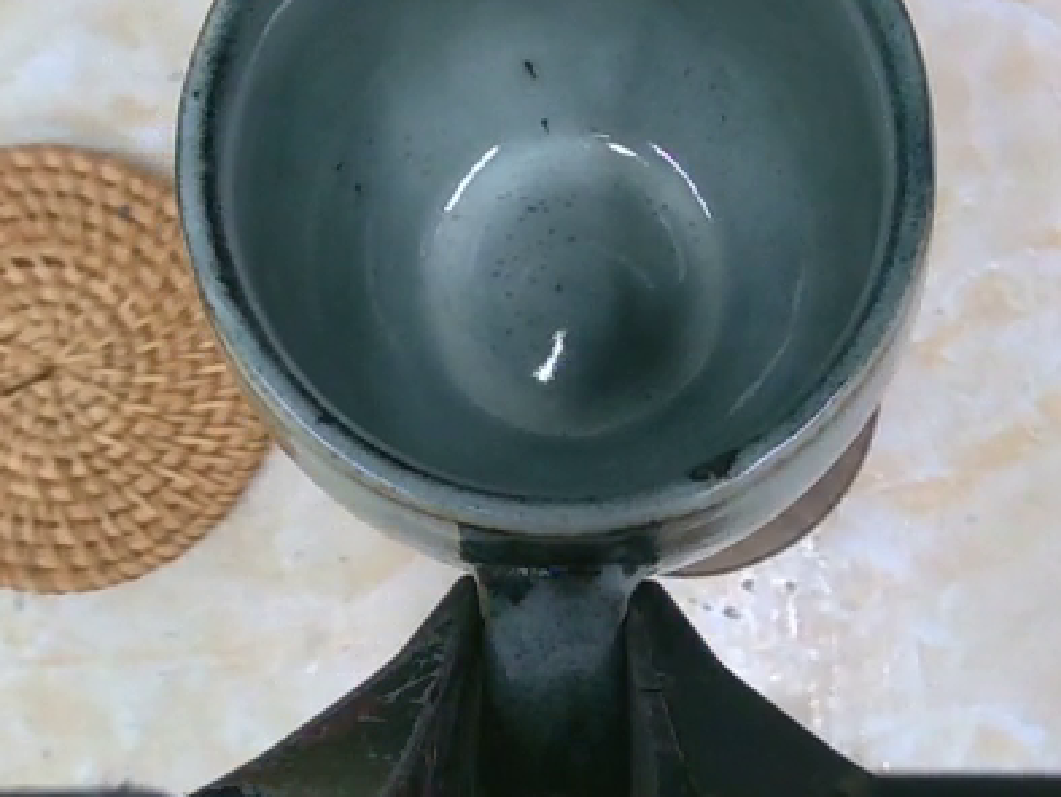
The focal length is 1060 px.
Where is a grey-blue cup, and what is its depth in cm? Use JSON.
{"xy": [558, 122], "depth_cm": 13.9}
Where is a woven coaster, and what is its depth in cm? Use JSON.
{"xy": [28, 394], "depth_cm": 23.2}
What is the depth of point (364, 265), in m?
0.130
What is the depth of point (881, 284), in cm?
11.7
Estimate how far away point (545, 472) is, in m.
0.129
